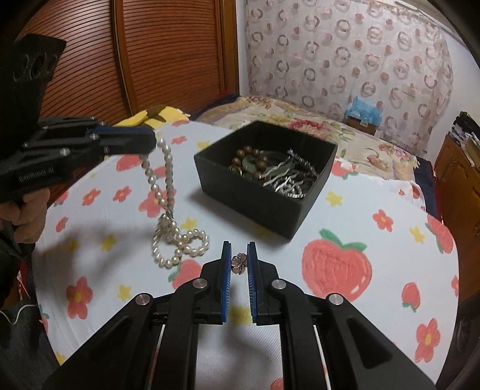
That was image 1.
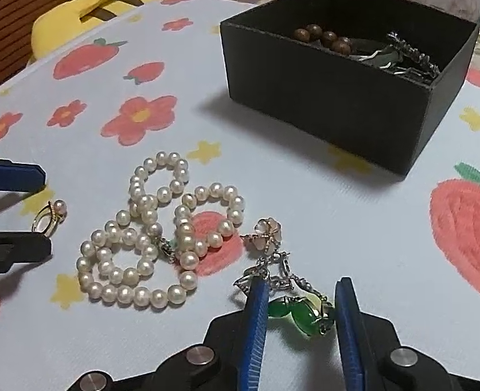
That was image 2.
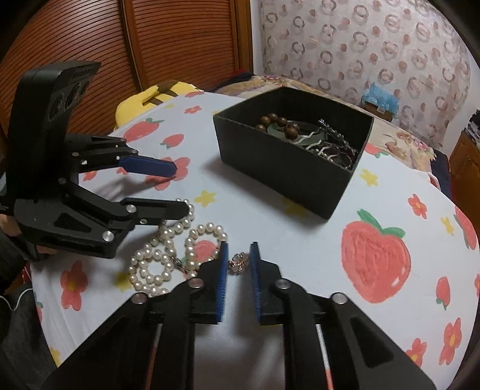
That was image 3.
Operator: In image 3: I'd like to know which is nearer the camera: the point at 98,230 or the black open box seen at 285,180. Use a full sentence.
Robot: Checking the point at 98,230 against the black open box seen at 285,180, the one with less depth is the point at 98,230.
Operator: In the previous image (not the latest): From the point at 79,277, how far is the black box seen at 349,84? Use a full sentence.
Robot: The distance separating the point at 79,277 and the black box seen at 349,84 is roughly 157 millimeters.
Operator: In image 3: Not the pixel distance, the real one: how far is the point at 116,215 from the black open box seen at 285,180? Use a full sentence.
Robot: The distance separating the point at 116,215 and the black open box seen at 285,180 is roughly 129 millimeters.
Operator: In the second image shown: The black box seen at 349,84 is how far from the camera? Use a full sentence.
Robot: The camera is separated from the black box seen at 349,84 by 158 millimeters.
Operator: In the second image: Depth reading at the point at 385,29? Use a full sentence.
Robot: Along the camera's viewing axis, the point at 385,29 is 237 millimeters out.
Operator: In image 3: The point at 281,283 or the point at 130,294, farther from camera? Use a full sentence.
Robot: Measured from the camera, the farther of the point at 281,283 and the point at 130,294 is the point at 130,294.
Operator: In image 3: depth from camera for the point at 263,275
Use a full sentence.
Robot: The distance between the lens and the point at 263,275 is 86 millimeters.
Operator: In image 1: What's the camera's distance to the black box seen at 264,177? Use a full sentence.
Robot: The distance from the camera to the black box seen at 264,177 is 213 millimeters.
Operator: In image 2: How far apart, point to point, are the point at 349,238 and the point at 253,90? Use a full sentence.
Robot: Going straight from the point at 349,238 to the point at 253,90 covers 110 millimeters.
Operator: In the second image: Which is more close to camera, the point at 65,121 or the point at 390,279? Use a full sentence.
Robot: Of the point at 65,121 and the point at 390,279, nearest the camera position is the point at 390,279.
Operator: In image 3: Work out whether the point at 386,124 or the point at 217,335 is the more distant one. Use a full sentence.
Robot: For the point at 386,124 versus the point at 217,335, the deeper object is the point at 386,124.
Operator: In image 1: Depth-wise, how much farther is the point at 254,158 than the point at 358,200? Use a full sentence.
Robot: Along the optical axis, the point at 254,158 is offset behind the point at 358,200 by 49 millimeters.
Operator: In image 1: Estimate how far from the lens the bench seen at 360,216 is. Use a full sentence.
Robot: Seen from the camera, the bench seen at 360,216 lies at a depth of 194 millimeters.
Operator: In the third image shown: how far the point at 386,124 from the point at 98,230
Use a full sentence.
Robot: The point at 386,124 and the point at 98,230 sit about 1329 millimeters from each other.
